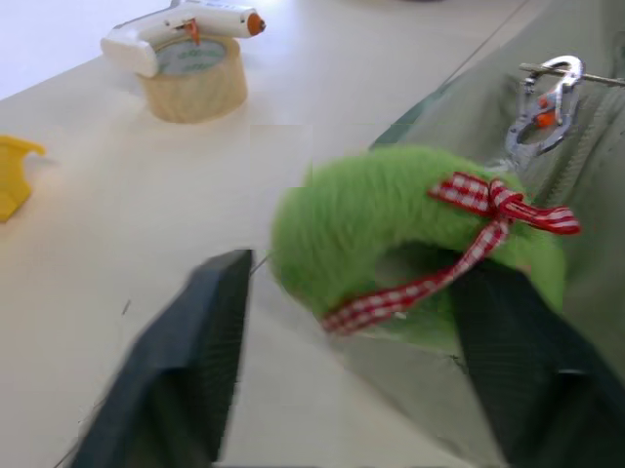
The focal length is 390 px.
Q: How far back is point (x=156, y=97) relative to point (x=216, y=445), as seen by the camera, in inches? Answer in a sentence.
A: The front-to-back separation from point (x=216, y=445) back to point (x=156, y=97) is 11.3 in.
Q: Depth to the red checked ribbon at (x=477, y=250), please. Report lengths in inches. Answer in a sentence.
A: The distance between the lens and the red checked ribbon at (x=477, y=250) is 3.3 in.
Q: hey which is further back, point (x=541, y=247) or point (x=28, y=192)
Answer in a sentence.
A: Checking point (x=541, y=247) against point (x=28, y=192), the farther from the camera turns out to be point (x=28, y=192).
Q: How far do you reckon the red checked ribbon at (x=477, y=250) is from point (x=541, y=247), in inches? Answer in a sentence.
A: The segment joining the red checked ribbon at (x=477, y=250) and point (x=541, y=247) has a length of 0.6 in.
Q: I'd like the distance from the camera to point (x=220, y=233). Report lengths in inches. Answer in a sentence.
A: In this image, the depth of point (x=220, y=233) is roughly 11.0 in.
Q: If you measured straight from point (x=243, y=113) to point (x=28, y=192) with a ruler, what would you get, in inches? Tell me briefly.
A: Point (x=243, y=113) and point (x=28, y=192) sit about 7.9 in from each other.
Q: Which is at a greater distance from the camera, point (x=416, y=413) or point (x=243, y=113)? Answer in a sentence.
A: Of point (x=416, y=413) and point (x=243, y=113), the one sitting further away is point (x=243, y=113).
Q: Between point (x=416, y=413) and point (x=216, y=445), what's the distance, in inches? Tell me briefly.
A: Between point (x=416, y=413) and point (x=216, y=445), the distance is 5.5 in.
